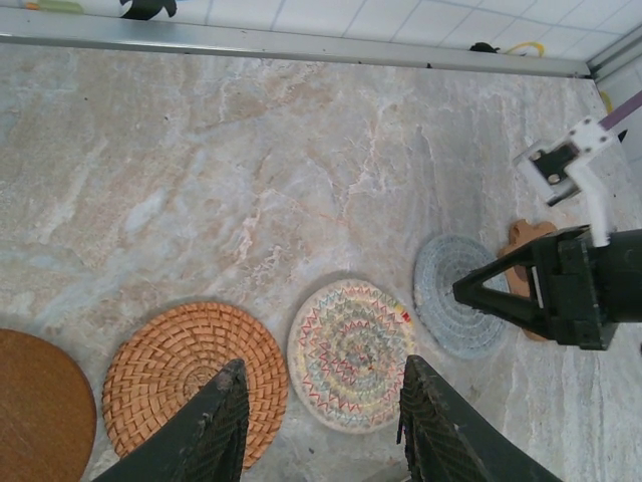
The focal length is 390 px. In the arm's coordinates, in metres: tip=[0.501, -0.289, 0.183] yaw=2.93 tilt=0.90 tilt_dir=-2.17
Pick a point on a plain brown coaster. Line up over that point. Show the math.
Plain brown coaster: pixel (47, 407)
Where the gripper would land: (206, 378)
Error right in the image ≈ -0.080 m
Error up in the image ≈ -0.014 m
Image right, in the arm's axes = (cos(yaw), sin(yaw)) = (cos(2.93), sin(2.93)) = (-0.978, 0.210)
Image up, in the arm's axes = (-sin(yaw), cos(yaw)) = (-0.210, -0.978)
Move = error right × image right + error up × image up = -0.080 × (-0.978, 0.210) + (-0.014) × (-0.210, -0.978) = (0.081, -0.003) m
Target = tip + move = (0.501, -0.289) + (0.081, -0.003) = (0.582, -0.292) m
Distance to move = √(0.081² + (-0.003)²) = 0.081 m
Lined up to begin with (within 0.02 m)? 0.081 ≥ 0.02, so no
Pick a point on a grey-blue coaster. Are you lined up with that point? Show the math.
Grey-blue coaster: pixel (466, 331)
Where the gripper would land: (206, 378)
Error right in the image ≈ 0.207 m
Error up in the image ≈ 0.034 m
Image right, in the arm's axes = (cos(yaw), sin(yaw)) = (cos(2.93), sin(2.93)) = (-0.978, 0.210)
Image up, in the arm's axes = (-sin(yaw), cos(yaw)) = (-0.210, -0.978)
Move = error right × image right + error up × image up = 0.207 × (-0.978, 0.210) + 0.034 × (-0.210, -0.978) = (-0.210, 0.010) m
Target = tip + move = (0.501, -0.289) + (-0.210, 0.010) = (0.291, -0.279) m
Distance to move = √((-0.210)² + 0.010²) = 0.210 m
Lined up (within 0.02 m)? 0.210 ≥ 0.02, so no
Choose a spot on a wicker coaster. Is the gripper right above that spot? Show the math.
Wicker coaster: pixel (351, 333)
Where the gripper would land: (206, 378)
Error right in the image ≈ 0.099 m
Error up in the image ≈ 0.029 m
Image right, in the arm's axes = (cos(yaw), sin(yaw)) = (cos(2.93), sin(2.93)) = (-0.978, 0.210)
Image up, in the arm's axes = (-sin(yaw), cos(yaw)) = (-0.210, -0.978)
Move = error right × image right + error up × image up = 0.099 × (-0.978, 0.210) + 0.029 × (-0.210, -0.978) = (-0.103, -0.008) m
Target = tip + move = (0.501, -0.289) + (-0.103, -0.008) = (0.398, -0.297) m
Distance to move = √((-0.103)² + (-0.008)²) = 0.103 m
Lined up (within 0.02 m)? 0.103 ≥ 0.02, so no
